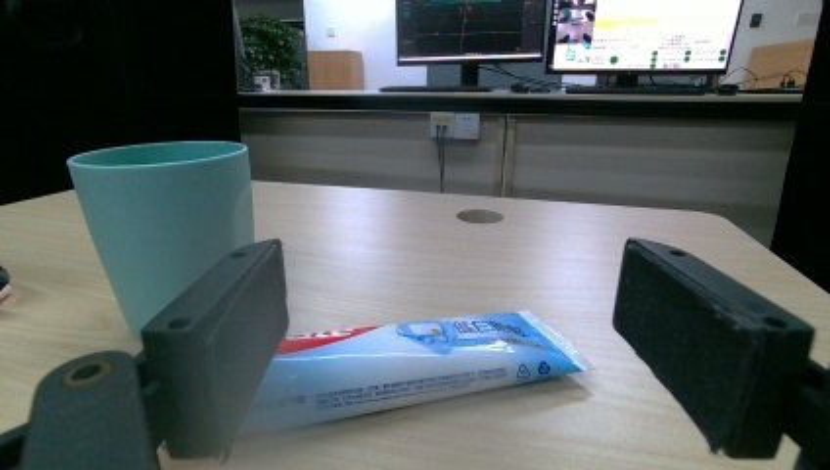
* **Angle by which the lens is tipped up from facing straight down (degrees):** 70
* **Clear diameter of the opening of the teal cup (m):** 0.08
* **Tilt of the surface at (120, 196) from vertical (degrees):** 3
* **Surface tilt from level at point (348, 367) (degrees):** 34
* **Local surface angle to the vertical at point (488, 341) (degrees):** 79
